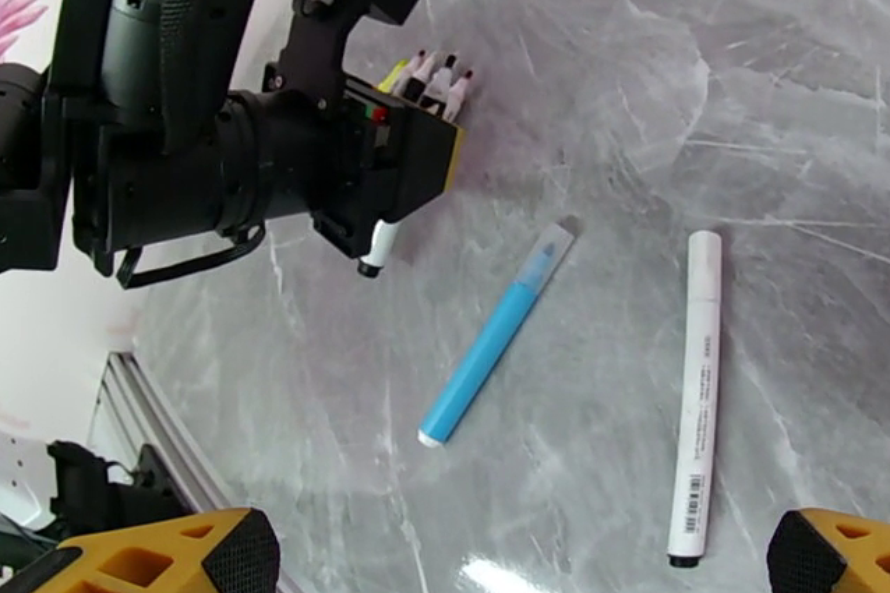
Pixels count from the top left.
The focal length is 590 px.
Which side edge of the image is the blue pen at x=557, y=240 not nearer to than the long white pen at x=705, y=246, left or right?
right

Turning the camera which way, right or left, would fail to move the long white pen at x=705, y=246 toward the centre of the frame?
left

